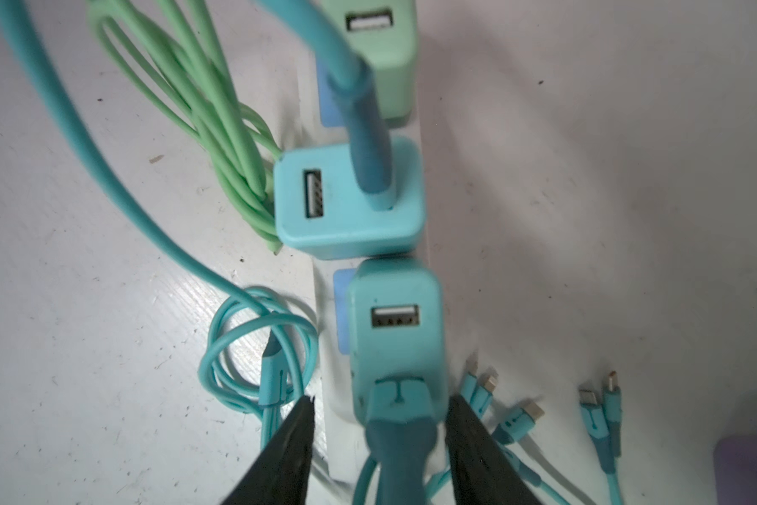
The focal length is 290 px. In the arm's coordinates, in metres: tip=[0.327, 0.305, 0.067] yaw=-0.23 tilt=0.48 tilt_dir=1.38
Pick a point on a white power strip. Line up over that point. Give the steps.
White power strip: pixel (348, 451)
Where the gripper would land: (379, 409)
Gap right in the picture ~ -0.014 m
Gap up in the picture ~ -0.030 m
Picture right, in the arm's axes = (cos(yaw), sin(yaw)) = (cos(-0.23), sin(-0.23)) = (0.974, -0.228)
Picture up, in the arm's axes = (-sin(yaw), cos(yaw)) = (0.228, 0.974)
Move = gap right * picture right + gap up * picture up = -0.014 * (0.974, -0.228) + (-0.030) * (0.228, 0.974) = (-0.020, -0.026) m
Goal = tip + move = (0.327, 0.305) + (-0.020, -0.026) = (0.307, 0.279) m
Length of the move = sqrt((-0.020)**2 + (-0.026)**2) = 0.033 m
Lined up before the move (within 0.02 m)? 0.033 >= 0.02, so no
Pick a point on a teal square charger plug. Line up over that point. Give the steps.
Teal square charger plug: pixel (328, 222)
Where the gripper would land: (379, 409)
Gap right in the picture ~ -0.013 m
Gap up in the picture ~ 0.055 m
Picture right, in the arm's axes = (cos(yaw), sin(yaw)) = (cos(-0.23), sin(-0.23)) = (0.974, -0.228)
Picture up, in the arm's axes = (-sin(yaw), cos(yaw)) = (0.228, 0.974)
Move = gap right * picture right + gap up * picture up = -0.013 * (0.974, -0.228) + 0.055 * (0.228, 0.974) = (0.000, 0.057) m
Goal = tip + move = (0.327, 0.305) + (0.000, 0.057) = (0.327, 0.362) m
Length of the move = sqrt(0.000**2 + 0.057**2) = 0.057 m
Lined up before the move (within 0.02 m)? 0.057 >= 0.02, so no
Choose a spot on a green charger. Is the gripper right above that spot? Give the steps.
Green charger: pixel (376, 22)
Where the gripper would land: (379, 409)
Gap right in the picture ~ -0.001 m
Gap up in the picture ~ 0.106 m
Picture right, in the arm's axes = (cos(yaw), sin(yaw)) = (cos(-0.23), sin(-0.23)) = (0.974, -0.228)
Picture up, in the arm's axes = (-sin(yaw), cos(yaw)) = (0.228, 0.974)
Move = gap right * picture right + gap up * picture up = -0.001 * (0.974, -0.228) + 0.106 * (0.228, 0.974) = (0.023, 0.103) m
Goal = tip + move = (0.327, 0.305) + (0.023, 0.103) = (0.350, 0.408) m
Length of the move = sqrt(0.023**2 + 0.103**2) = 0.106 m
Lined up (within 0.02 m)? 0.106 >= 0.02, so no
